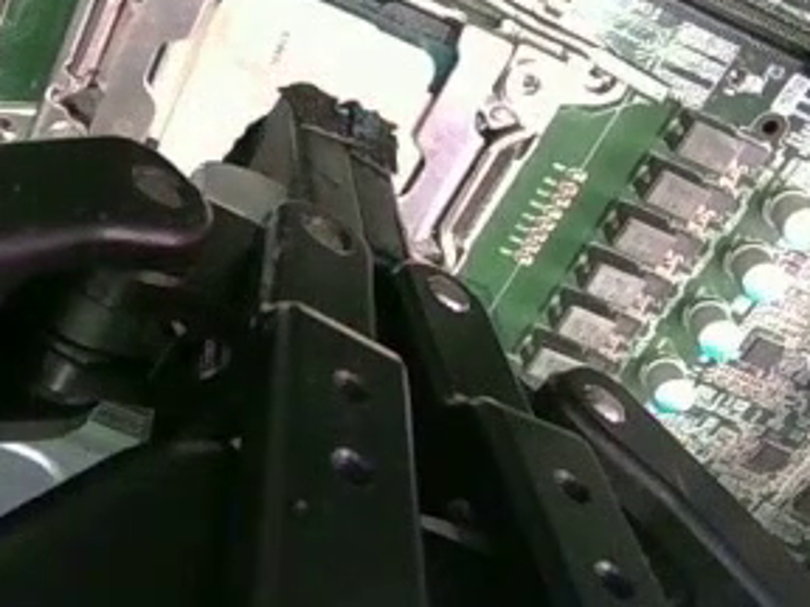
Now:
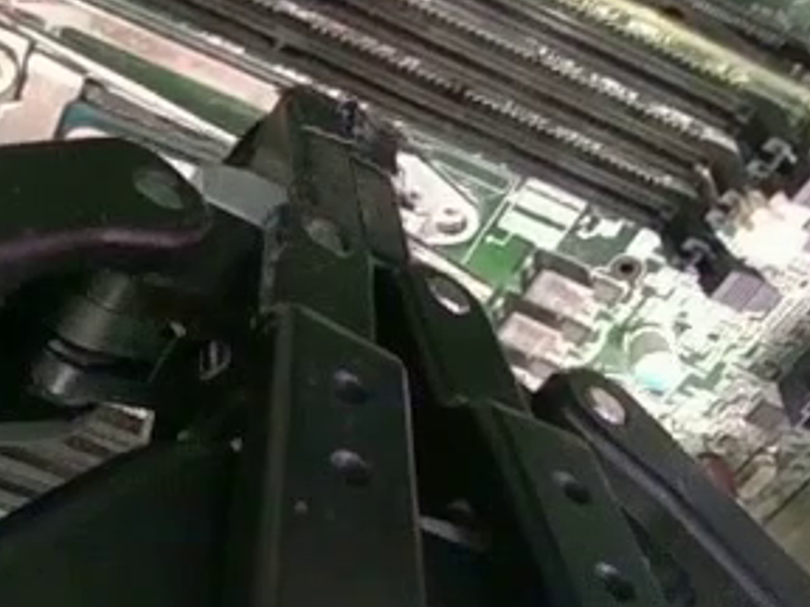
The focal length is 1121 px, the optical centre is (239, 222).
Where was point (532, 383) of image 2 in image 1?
[673, 257]
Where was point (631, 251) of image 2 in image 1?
[775, 108]
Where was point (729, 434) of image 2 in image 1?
out of view
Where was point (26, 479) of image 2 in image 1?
hidden
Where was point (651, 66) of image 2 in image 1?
out of view
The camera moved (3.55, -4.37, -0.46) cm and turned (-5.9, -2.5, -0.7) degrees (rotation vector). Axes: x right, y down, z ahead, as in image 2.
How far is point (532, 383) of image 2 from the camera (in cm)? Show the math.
Match in image 1: (673, 257)
Lens distortion: small
Without the rotation = (673, 257) rotated by (5.9, 2.5, 0.7) degrees = (731, 147)
Shift in y = 147 - 383 = -236 px
Pixels from centre = 147 - 222 = -75 px
Depth = (focal length · move down - pixels from centre · move ahead) / shift = (1121 · (-4.37) - (-75) · (-0.46)) / (-236) = (-4898.77 - 34.5) / (-236) = -4933.27 / (-236) = 20.9 cm
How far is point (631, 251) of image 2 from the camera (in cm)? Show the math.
Match in image 1: (775, 108)
Lens distortion: small
Without the rotation = (775, 108) rotated by (5.9, 2.5, 0.7) degrees = (848, -7)
Shift in y = -7 - 251 = -258 px
Pixels from centre = -7 - 222 = -229 px
Depth = (focal length · move down - pixels from centre · move ahead) / shift = (1121 · (-4.37) - (-229) · (-0.46)) / (-258) = (-4898.77 - 105.34) / (-258) = -5004.11 / (-258) = 19.4 cm
